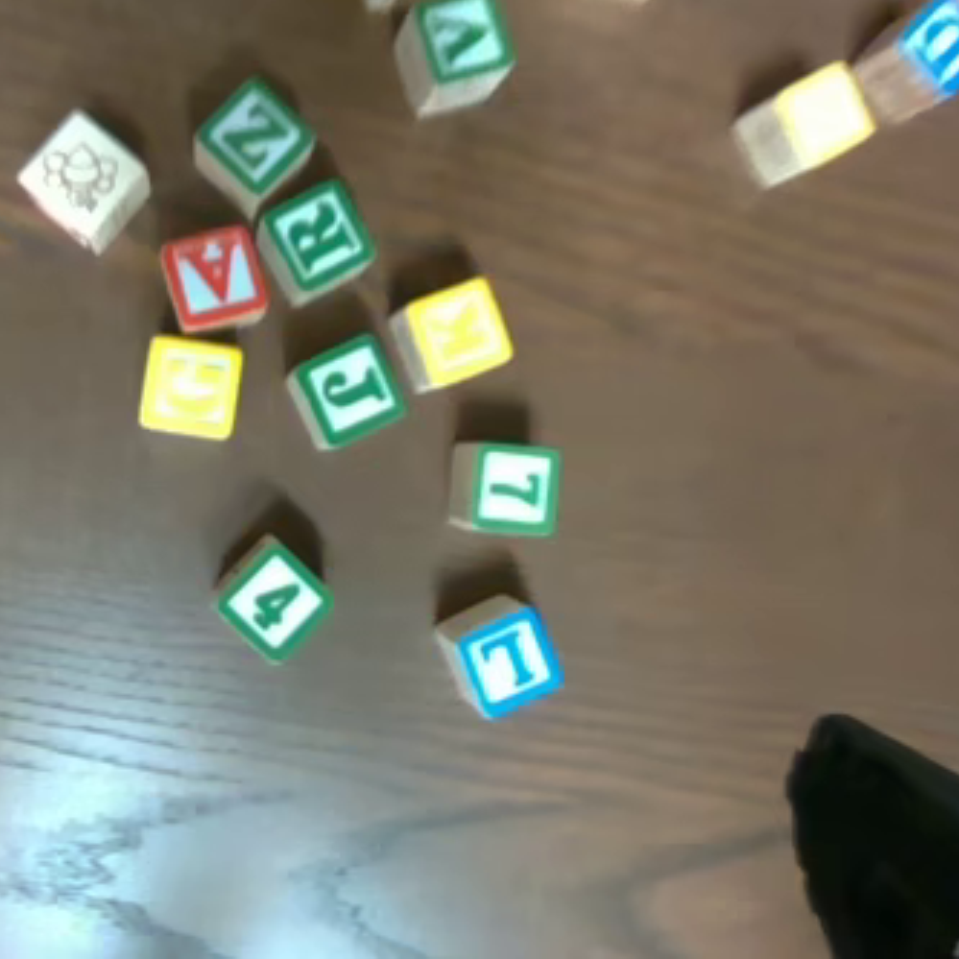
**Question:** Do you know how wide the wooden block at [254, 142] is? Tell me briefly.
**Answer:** My estimate is 0.034 m.

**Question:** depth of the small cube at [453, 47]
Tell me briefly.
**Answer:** Depth: 0.319 m.

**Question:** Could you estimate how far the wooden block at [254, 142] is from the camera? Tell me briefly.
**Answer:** About 0.309 m.

